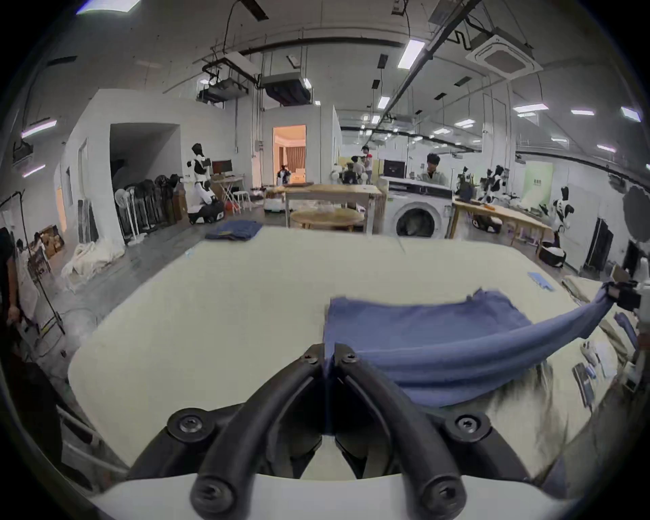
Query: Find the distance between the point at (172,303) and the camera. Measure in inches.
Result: 17.5 inches.
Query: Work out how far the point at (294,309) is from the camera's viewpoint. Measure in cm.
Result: 48.2 centimetres.
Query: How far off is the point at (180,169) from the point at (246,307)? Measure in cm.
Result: 497.1 centimetres.
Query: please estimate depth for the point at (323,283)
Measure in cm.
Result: 59.4 centimetres.
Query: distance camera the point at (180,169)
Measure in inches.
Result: 135.0 inches.
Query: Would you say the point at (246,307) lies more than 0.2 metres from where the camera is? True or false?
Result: True.
